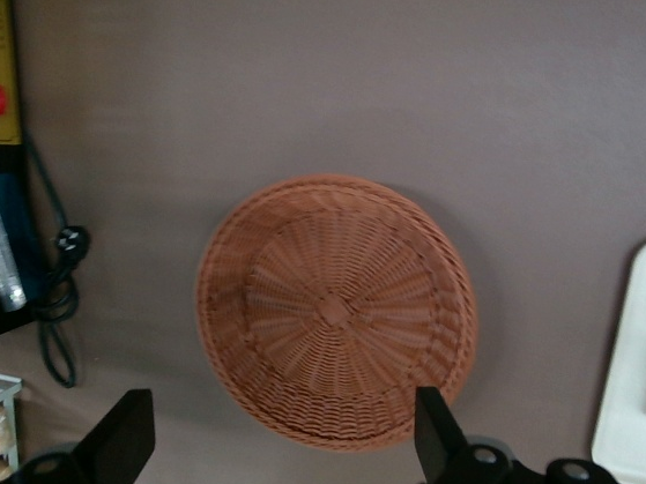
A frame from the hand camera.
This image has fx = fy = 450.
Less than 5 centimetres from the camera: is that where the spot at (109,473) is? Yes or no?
No.

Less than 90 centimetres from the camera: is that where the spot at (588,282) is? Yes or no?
Yes.

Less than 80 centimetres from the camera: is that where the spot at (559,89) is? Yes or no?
Yes.

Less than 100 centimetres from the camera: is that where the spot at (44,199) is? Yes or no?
Yes.

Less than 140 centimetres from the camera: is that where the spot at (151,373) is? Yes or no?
Yes.

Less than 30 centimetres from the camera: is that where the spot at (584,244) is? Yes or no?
No.

